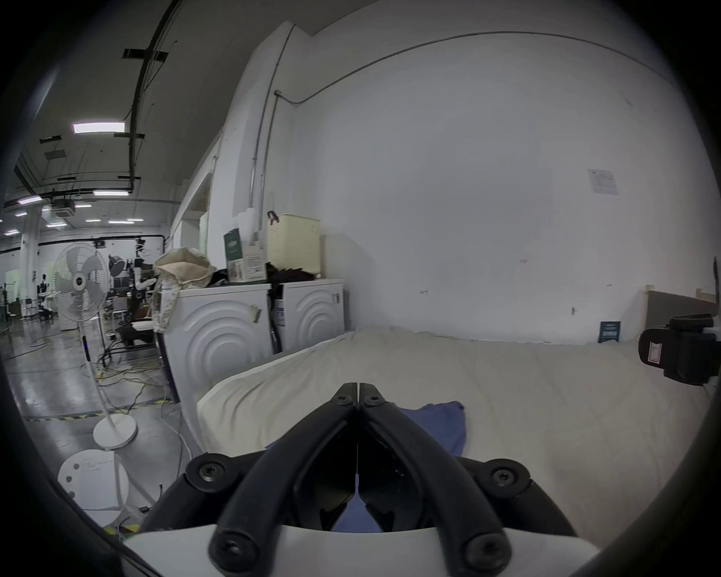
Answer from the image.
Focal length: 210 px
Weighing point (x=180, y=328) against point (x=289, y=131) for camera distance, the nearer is point (x=180, y=328).
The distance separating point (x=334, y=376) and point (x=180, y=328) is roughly 0.67 metres.
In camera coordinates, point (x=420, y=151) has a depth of 1.29 metres.
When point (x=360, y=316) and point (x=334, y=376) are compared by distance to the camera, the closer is point (x=334, y=376).
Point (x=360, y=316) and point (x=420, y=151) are 1.33 metres apart.
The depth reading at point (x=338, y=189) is 1.72 metres.
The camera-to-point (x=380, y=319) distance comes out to 1.56 metres.
